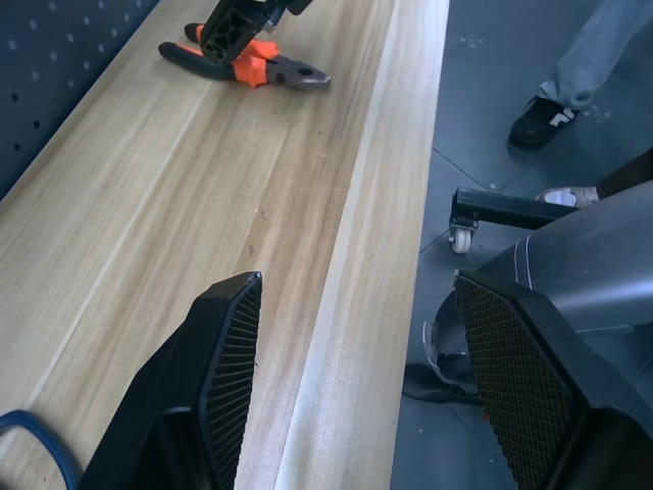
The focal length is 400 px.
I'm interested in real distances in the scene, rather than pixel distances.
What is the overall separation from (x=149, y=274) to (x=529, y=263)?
0.29m

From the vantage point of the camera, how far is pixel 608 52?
3.094ft

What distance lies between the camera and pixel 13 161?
0.28 meters

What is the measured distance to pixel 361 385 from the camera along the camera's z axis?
8.18 inches

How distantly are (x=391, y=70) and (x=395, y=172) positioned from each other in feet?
0.35

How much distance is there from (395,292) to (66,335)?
0.19 meters

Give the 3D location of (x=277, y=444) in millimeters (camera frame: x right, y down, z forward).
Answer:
(-25, 97, 197)

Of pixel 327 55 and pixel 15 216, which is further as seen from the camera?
pixel 327 55

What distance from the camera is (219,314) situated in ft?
0.25

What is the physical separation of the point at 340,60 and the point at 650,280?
0.28 m

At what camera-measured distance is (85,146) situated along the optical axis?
0.29m

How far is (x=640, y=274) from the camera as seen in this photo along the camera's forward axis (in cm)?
25.6

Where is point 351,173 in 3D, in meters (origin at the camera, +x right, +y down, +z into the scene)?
(0.017, -0.051, 0.275)

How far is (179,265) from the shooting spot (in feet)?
0.80

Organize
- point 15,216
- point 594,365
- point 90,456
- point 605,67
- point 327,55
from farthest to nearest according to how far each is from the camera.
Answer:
point 605,67 → point 327,55 → point 15,216 → point 90,456 → point 594,365

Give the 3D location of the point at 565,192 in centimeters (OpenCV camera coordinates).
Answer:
(59.2, -13.6, 98.8)

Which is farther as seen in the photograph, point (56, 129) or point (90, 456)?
point (56, 129)

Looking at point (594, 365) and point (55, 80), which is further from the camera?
point (55, 80)

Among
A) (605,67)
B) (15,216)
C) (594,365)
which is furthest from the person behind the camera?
(605,67)

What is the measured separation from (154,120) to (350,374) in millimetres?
235

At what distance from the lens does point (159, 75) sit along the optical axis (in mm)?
329

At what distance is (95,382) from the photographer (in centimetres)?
21.4

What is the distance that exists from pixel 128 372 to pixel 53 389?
4.0 cm
